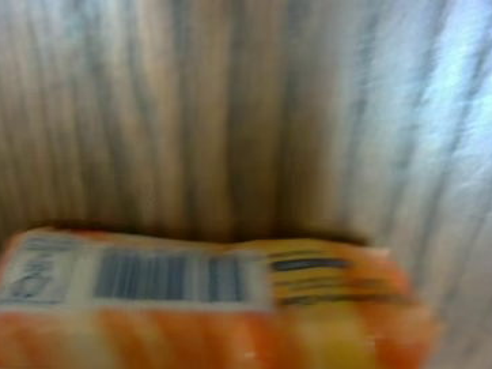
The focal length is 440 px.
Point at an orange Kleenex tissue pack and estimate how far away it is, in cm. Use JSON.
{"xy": [205, 365], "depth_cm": 7.1}
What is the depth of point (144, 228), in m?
0.089
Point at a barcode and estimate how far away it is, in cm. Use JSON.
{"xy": [142, 274], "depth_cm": 7.7}
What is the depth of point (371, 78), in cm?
7.2
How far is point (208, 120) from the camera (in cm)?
7.7
